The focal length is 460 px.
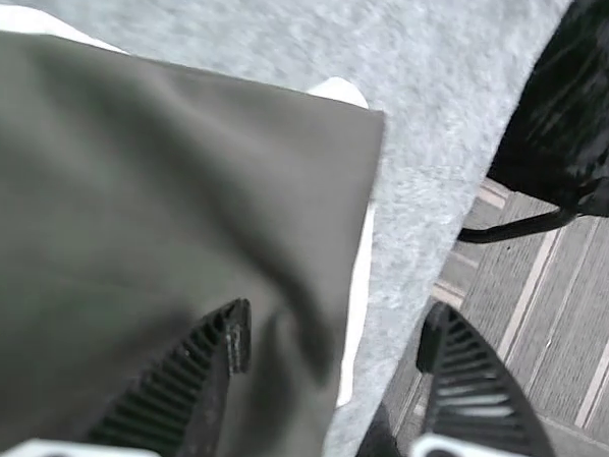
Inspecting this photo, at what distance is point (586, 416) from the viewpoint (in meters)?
1.181

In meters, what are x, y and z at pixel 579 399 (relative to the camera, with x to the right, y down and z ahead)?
(0.710, 0.441, 1.179)

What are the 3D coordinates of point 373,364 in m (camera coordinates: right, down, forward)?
(0.035, 0.069, 0.233)

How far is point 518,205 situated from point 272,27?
1.045m

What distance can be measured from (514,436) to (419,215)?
0.165 meters

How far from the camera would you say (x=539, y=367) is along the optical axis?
1.163m

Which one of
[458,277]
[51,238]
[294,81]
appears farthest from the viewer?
[458,277]

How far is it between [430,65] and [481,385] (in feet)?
0.623

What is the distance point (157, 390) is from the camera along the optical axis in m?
0.094

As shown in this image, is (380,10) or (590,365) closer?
(380,10)

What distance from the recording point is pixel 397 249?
235mm

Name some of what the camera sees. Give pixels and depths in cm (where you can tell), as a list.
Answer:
- olive shirt (128,211)
- white cloth (361,262)
- plank floor (545,292): 116.9 cm

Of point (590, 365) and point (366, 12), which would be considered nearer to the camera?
point (366, 12)

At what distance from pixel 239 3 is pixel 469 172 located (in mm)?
143

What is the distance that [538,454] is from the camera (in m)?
0.076

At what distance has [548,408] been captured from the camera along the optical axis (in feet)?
3.823

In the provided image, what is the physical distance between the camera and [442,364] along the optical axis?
9.6 centimetres

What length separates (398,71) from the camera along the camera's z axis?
0.235 meters
